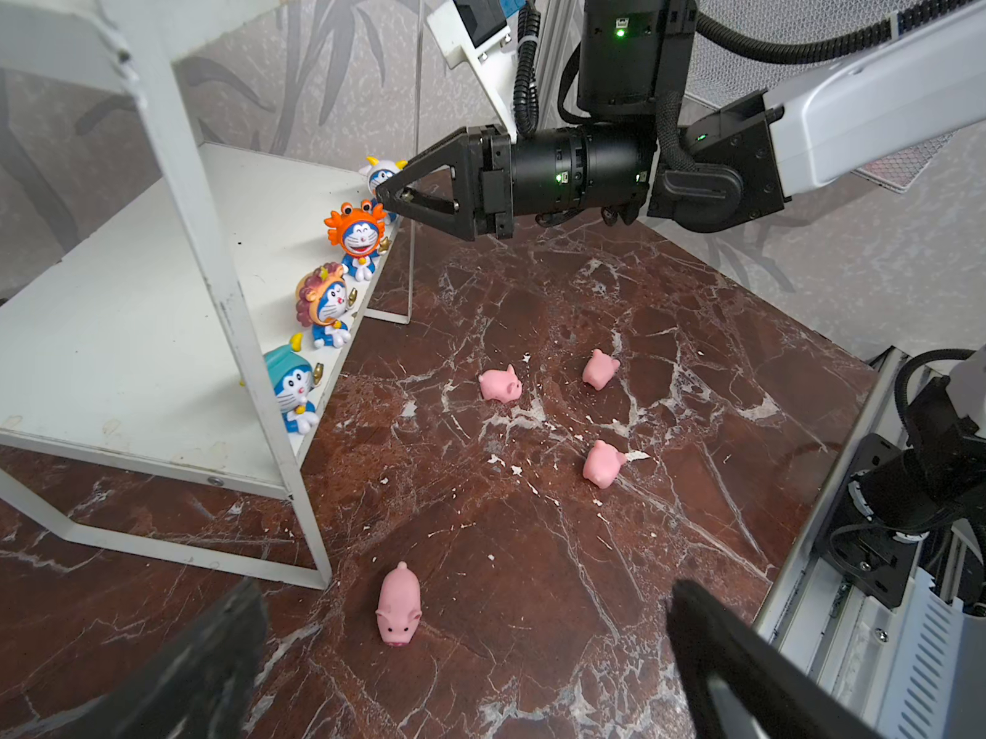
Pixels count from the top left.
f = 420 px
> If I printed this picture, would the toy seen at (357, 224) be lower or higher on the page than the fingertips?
Higher.
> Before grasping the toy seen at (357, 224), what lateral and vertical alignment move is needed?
70mm left and 44mm up.
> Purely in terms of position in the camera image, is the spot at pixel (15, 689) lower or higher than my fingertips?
Lower.
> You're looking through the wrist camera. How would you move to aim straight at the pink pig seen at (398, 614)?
48mm left and 194mm down.
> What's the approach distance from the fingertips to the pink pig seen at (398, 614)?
132mm.
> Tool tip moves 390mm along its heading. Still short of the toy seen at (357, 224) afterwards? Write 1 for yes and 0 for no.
0
